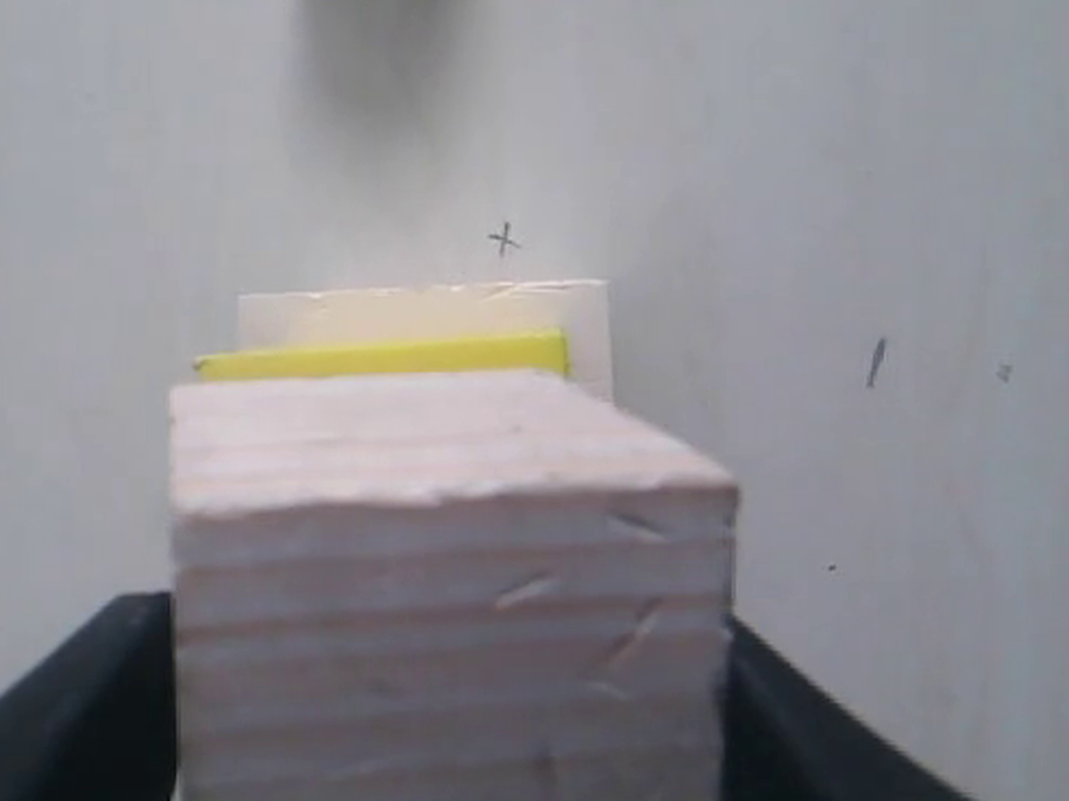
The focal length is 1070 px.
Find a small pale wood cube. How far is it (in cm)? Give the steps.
Location: (456, 577)
Edges: (179, 668), (721, 668)
Size in pixels = 721 - 179 = 542 px
True size ≈ 4.9 cm
Distance from the camera = focal length × true size / size in pixels = 1070 × 4.9 / 542 = 9.7 cm
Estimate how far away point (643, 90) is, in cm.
29.6
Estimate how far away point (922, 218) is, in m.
0.288
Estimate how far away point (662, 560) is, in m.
0.095
